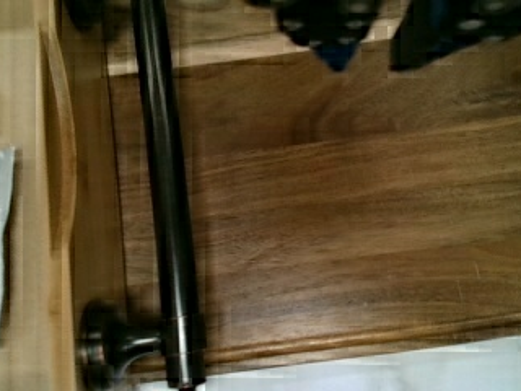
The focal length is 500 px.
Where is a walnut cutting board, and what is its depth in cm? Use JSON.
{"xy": [396, 237], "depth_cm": 35.0}
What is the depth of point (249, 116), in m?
0.37
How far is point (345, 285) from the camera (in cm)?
34.4
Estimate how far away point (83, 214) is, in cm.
28.9
